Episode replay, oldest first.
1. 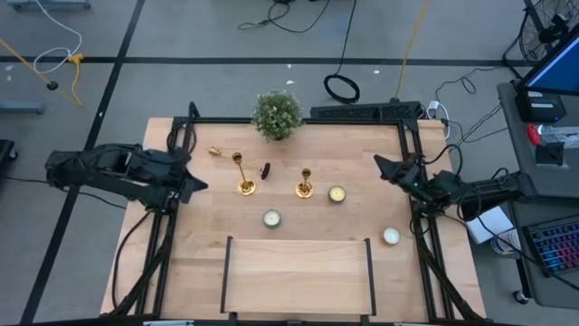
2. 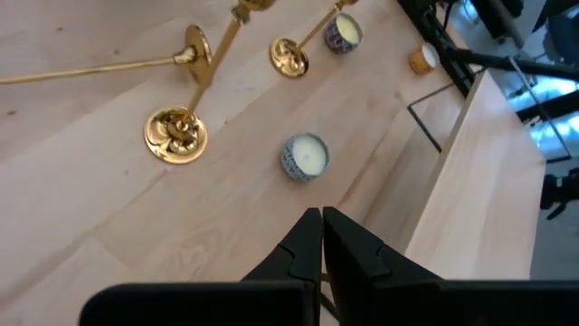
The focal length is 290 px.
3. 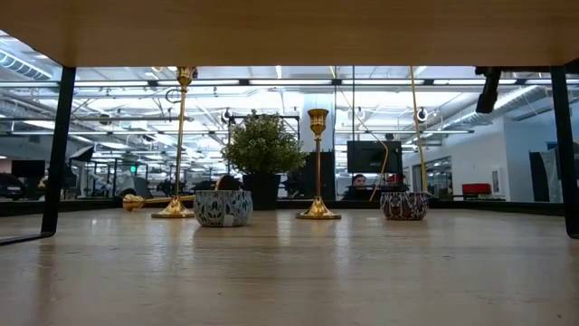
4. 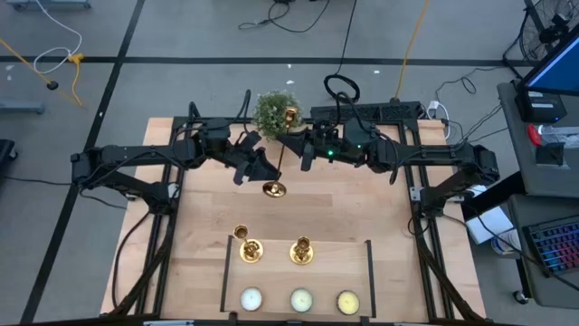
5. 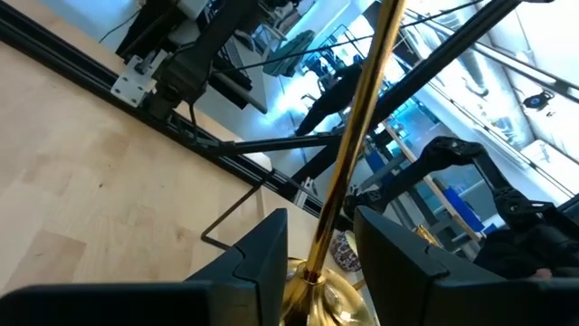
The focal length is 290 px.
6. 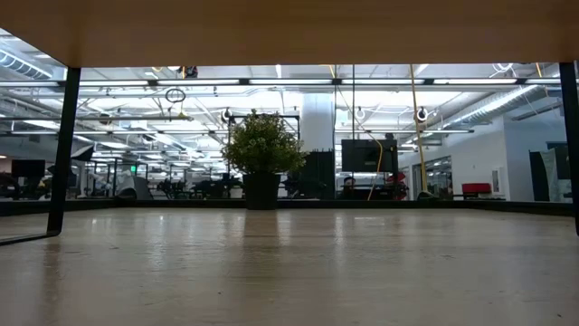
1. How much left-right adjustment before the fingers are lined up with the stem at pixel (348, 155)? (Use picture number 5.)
right: 7mm
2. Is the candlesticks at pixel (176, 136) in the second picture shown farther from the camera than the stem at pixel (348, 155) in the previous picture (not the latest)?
yes
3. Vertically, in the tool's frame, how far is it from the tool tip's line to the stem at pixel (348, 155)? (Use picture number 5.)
up: 28mm
